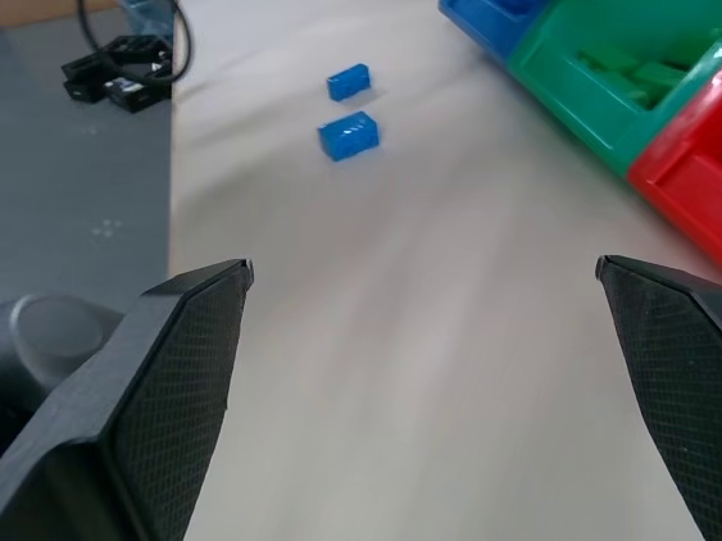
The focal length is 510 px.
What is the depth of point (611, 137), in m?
0.25
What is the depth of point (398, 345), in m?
0.20
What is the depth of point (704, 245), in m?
0.20
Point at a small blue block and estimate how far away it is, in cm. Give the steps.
Pixel: (349, 136)
Endpoints: (322, 146), (377, 125)
Size in pixels = √((377 − 322)² + (146 − 125)²) = 59 px
Physical size ≈ 3.5 cm
Depth = focal length × physical size ÷ size in pixels = 510 × 3.5 ÷ 59 = 30.3 cm
